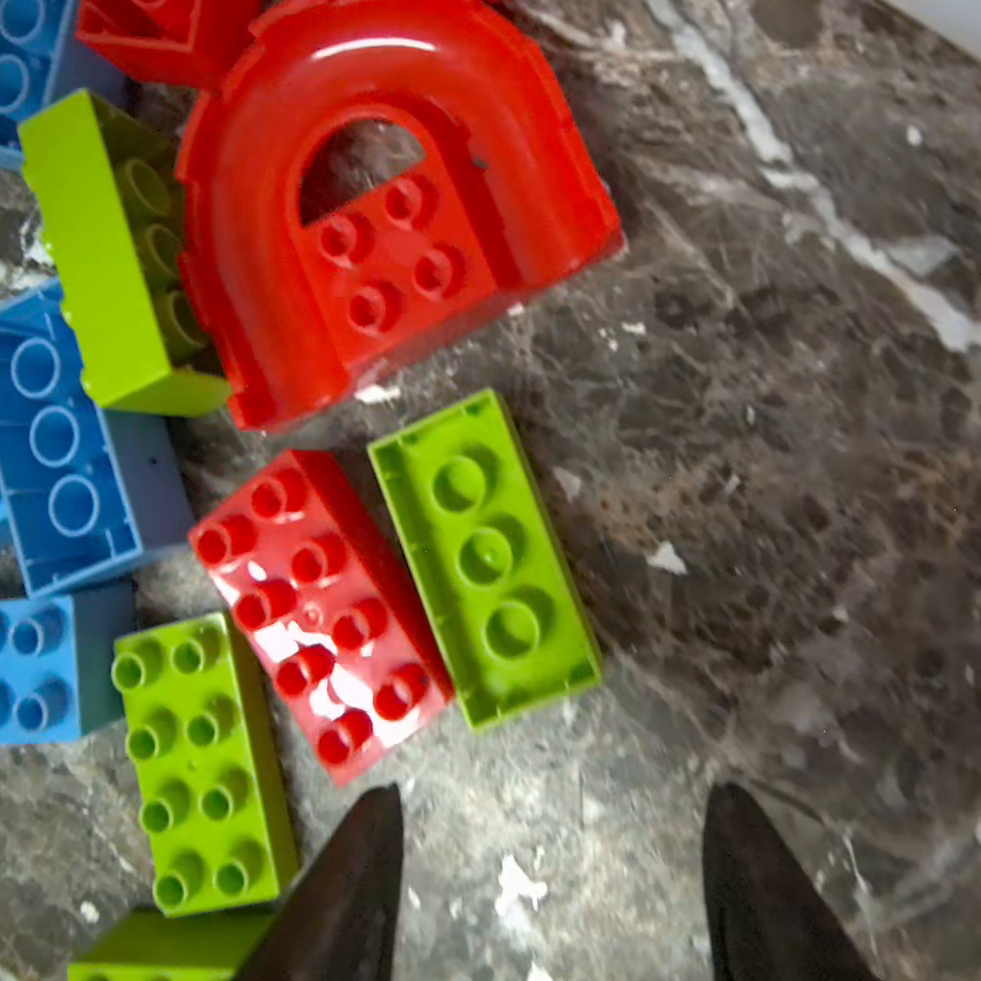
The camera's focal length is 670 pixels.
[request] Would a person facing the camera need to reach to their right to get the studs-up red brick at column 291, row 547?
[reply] yes
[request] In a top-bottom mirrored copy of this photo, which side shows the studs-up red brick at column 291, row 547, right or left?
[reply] left
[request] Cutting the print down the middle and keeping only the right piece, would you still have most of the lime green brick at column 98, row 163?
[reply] no
